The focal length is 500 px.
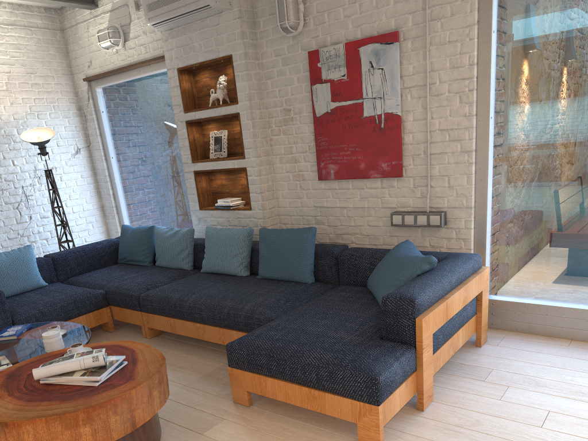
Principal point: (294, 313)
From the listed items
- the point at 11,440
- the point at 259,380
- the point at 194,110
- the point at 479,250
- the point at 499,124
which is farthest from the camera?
the point at 194,110

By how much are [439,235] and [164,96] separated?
3177 millimetres

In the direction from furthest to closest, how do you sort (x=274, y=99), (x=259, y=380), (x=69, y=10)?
1. (x=69, y=10)
2. (x=274, y=99)
3. (x=259, y=380)

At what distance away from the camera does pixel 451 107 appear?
332cm

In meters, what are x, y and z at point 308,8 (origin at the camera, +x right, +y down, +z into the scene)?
(0.10, -2.26, 3.71)

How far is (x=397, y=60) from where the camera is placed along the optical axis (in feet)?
11.2

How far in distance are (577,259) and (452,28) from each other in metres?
1.67

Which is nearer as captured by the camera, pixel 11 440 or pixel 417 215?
pixel 11 440

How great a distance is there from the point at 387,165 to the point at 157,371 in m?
2.29

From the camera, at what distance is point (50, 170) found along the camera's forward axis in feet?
17.1

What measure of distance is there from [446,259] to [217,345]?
181cm

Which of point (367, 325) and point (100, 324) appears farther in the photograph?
point (100, 324)

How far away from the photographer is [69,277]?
4.88 metres

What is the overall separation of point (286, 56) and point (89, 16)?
2.61 metres

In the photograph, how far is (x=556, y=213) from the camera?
3.23 m

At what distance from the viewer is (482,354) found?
3.29 meters

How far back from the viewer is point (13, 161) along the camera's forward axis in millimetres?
5282

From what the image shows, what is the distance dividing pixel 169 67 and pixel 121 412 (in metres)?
3.48

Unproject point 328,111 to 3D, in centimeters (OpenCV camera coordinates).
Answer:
(26, -155, 384)

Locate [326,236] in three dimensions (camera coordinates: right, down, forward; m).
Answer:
(0.28, -0.66, 4.26)

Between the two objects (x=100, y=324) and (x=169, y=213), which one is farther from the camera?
(x=169, y=213)

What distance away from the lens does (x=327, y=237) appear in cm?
427

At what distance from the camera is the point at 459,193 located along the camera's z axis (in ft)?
11.4
